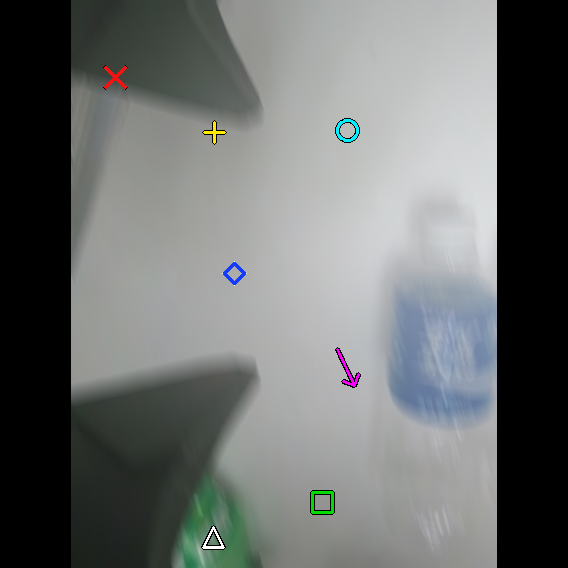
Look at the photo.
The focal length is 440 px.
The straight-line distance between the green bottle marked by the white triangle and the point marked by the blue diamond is 20 cm.
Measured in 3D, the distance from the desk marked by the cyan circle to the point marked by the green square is 29 cm.
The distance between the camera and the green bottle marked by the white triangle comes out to 34 cm.
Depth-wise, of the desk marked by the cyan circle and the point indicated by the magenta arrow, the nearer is the desk marked by the cyan circle.
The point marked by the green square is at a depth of 36 cm.
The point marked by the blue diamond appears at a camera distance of 32 cm.
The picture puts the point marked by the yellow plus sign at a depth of 29 cm.
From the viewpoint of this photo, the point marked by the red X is 12 cm away.
